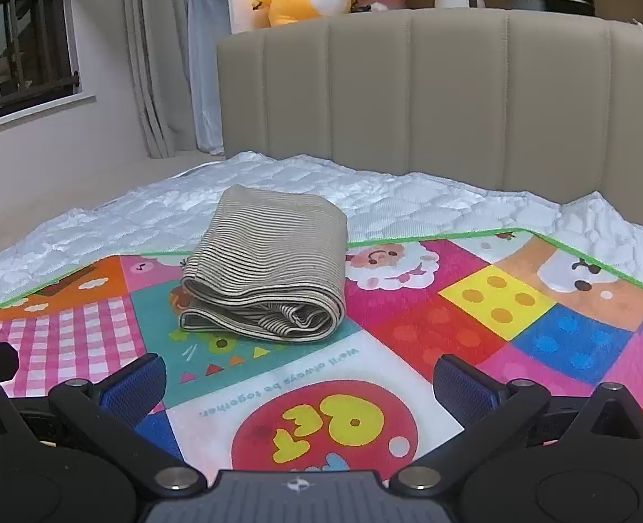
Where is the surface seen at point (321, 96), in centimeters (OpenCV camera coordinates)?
(0.2, -34.8, 82.2)

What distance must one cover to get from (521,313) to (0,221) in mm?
1619

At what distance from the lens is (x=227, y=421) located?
0.283 metres

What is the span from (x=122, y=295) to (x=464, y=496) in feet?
1.501

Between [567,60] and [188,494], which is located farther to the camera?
[567,60]

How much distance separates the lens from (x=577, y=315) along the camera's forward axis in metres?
0.357

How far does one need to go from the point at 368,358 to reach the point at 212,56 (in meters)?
1.540

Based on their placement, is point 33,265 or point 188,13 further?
point 188,13

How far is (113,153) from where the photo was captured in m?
1.549

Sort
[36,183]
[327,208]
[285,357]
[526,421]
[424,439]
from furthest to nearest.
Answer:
[36,183]
[327,208]
[285,357]
[424,439]
[526,421]

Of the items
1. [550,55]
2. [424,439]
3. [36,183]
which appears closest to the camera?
[424,439]

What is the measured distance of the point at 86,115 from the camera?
140.6 cm

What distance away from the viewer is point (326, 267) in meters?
0.378

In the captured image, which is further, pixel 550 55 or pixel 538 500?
pixel 550 55

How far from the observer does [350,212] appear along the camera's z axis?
628 mm

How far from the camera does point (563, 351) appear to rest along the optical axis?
0.316 m

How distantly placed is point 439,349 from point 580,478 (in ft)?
0.988

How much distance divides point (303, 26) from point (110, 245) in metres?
0.606

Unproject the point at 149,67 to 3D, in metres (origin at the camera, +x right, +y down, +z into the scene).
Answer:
(-0.701, -0.805, 1.465)

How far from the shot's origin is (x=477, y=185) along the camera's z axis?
2.292 ft

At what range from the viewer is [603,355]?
29.7 cm

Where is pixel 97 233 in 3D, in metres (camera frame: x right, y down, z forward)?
(-0.383, -0.049, 0.632)

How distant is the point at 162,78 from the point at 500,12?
140.3 cm
